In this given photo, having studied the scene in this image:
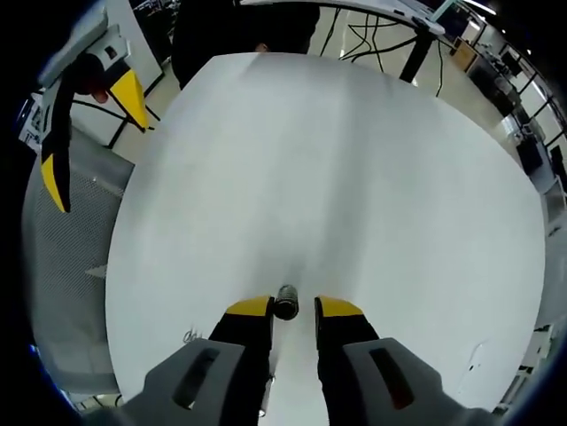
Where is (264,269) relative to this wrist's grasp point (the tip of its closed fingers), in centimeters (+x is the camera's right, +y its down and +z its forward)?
(-2.8, -1.5, 3.8)

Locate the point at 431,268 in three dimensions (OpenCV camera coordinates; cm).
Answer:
(15.7, 5.7, 16.0)

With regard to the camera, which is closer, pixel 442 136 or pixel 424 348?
pixel 424 348

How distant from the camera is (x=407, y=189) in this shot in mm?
182

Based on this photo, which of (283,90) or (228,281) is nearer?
(228,281)

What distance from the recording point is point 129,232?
17.1 centimetres

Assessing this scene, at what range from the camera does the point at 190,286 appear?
0.159 meters

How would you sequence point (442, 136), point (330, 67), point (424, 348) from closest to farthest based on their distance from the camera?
point (424, 348)
point (442, 136)
point (330, 67)

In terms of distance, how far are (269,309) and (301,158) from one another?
0.492 ft

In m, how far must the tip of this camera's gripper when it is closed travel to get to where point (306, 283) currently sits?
0.036

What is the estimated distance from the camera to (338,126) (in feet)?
0.661

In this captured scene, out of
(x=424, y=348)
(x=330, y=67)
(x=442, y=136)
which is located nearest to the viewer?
(x=424, y=348)

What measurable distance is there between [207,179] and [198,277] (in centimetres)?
10.2

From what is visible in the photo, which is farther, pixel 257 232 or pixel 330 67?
pixel 330 67

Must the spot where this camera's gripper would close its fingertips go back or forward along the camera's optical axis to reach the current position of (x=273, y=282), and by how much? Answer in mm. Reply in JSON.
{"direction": "forward", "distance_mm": 35}

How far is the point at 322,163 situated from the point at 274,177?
52 mm

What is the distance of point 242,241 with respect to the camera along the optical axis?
0.557ft

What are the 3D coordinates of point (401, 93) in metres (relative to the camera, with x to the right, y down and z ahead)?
(0.188, -0.209, 0.226)

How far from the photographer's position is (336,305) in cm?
9.2

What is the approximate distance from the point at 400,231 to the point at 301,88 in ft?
0.735

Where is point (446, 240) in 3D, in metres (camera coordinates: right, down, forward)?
(0.186, 0.029, 0.167)

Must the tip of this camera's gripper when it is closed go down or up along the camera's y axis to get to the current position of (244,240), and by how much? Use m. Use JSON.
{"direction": "up", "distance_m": 0.040}

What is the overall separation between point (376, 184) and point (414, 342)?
18.6 centimetres

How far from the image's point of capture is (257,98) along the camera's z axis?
0.214 meters

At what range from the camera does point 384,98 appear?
8.61 inches

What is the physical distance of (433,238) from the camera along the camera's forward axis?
0.168m

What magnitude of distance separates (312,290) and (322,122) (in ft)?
0.610
